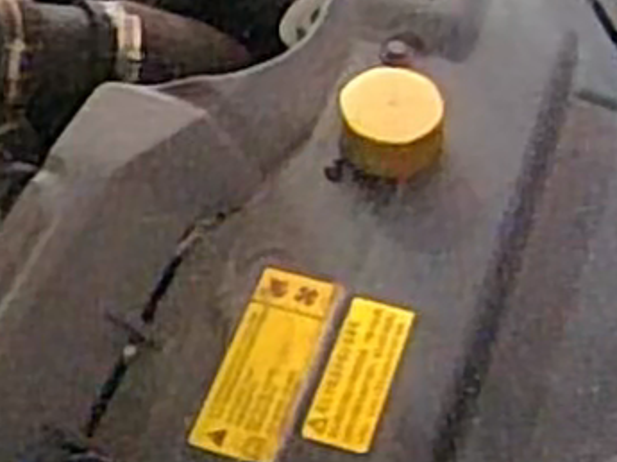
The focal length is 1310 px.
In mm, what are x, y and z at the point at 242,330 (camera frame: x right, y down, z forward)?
(-27, 41, 539)

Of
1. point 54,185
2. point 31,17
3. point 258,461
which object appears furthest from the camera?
point 31,17

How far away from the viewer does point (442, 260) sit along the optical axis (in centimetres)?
56.4

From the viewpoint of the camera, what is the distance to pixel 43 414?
1.641 ft

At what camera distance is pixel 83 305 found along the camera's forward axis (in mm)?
535

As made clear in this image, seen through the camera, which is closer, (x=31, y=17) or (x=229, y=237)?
(x=229, y=237)

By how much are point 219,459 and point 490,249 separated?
15.6 centimetres

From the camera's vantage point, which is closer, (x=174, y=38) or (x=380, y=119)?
(x=380, y=119)

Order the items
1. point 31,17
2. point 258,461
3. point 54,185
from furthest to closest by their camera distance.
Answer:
point 31,17 → point 54,185 → point 258,461

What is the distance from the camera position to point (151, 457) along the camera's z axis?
1.624ft

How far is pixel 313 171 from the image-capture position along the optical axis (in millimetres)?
590

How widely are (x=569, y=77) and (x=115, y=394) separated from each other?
28.3 cm

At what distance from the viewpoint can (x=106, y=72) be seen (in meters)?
0.712

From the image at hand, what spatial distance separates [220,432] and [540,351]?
14.1cm

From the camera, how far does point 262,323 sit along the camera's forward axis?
0.541m

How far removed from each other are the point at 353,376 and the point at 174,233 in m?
0.102

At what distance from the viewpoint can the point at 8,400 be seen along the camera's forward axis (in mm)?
502

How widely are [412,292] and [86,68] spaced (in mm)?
254

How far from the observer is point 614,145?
0.631 m

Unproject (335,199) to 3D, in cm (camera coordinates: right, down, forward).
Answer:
(1.2, -1.4, 58.1)

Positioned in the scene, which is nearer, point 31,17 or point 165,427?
point 165,427

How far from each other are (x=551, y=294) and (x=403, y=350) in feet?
0.260

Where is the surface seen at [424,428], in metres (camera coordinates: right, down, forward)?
(0.046, 0.078, 0.520)
